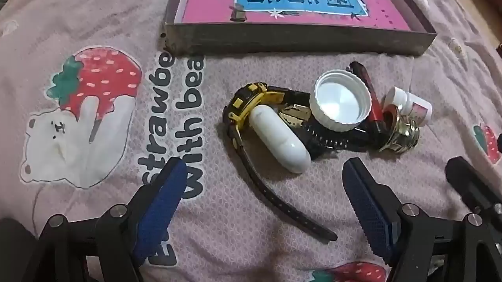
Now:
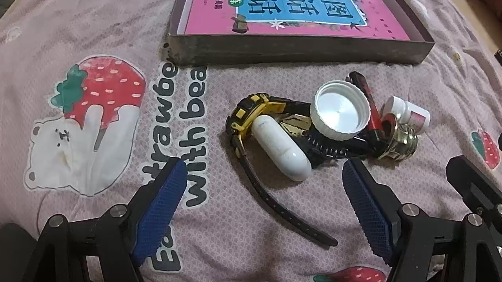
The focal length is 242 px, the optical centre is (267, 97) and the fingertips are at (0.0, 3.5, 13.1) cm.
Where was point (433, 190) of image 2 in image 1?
[435, 184]
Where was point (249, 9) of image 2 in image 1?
out of view
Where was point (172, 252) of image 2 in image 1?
[167, 246]
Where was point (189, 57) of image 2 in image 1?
[186, 46]
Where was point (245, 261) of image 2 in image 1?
[241, 255]
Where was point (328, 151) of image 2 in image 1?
[328, 143]
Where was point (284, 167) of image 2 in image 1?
[282, 158]
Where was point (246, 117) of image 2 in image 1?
[244, 106]
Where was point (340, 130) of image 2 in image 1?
[340, 121]
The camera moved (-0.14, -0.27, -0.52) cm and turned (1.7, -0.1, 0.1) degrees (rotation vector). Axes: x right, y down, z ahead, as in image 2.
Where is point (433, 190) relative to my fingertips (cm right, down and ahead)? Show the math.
Match in image 1: (435, 184)
Lens distortion: too large to triangulate
Depth ≈ 18.1 cm
Right of the camera ≈ 16.1 cm
Down from the camera ≈ 9.1 cm
From the fingertips = (right, down, depth) - fingertips = (16.1, 9.1, 18.1) - (0.0, 3.5, 13.1) = (16.1, 5.6, 5.0) cm
If I closed now, would that point be between the fingertips? no
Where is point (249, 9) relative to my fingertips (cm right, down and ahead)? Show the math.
Match in image 1: out of view, so can't triangulate
Depth ≈ 28.9 cm
Right of the camera ≈ -2.2 cm
Down from the camera ≈ -11.0 cm
From the fingertips = (right, down, depth) - fingertips = (-2.2, -11.0, 28.9) - (0.0, 3.5, 13.1) = (-2.2, -14.5, 15.8) cm
If I closed now, would that point be between the fingertips? no
